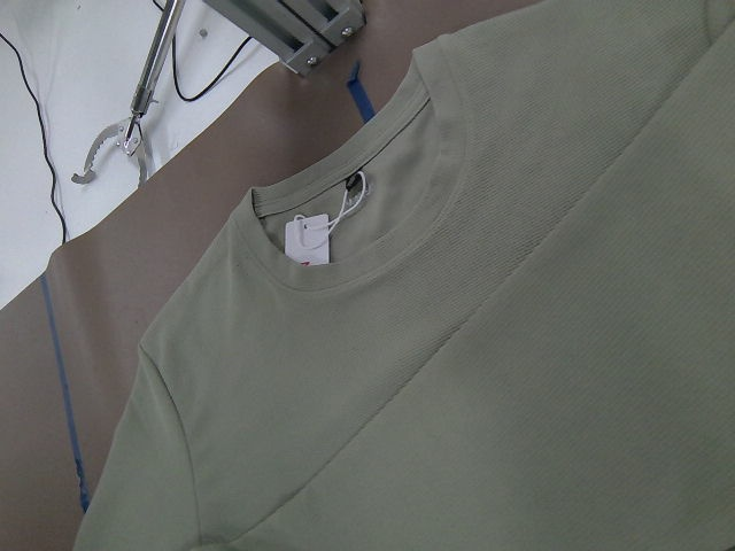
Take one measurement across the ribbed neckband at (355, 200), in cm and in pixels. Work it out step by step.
Physical size ≈ 18.3 cm
Opposite edges: (267, 275), (462, 110)
Apparent size = √((462 - 267)² + (275 - 110)²) = 255 px
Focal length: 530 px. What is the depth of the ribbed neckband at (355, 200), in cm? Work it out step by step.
Depth = focal length · physical size / apparent size = 530 · 18.3 / 255 = 38.0 cm
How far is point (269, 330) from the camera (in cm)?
39.6
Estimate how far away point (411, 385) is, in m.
0.332
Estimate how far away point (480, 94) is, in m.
0.332
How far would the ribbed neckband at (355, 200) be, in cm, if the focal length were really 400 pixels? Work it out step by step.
Depth = focal length · physical size / apparent size = 400 · 18.3 / 255 = 28.7 cm
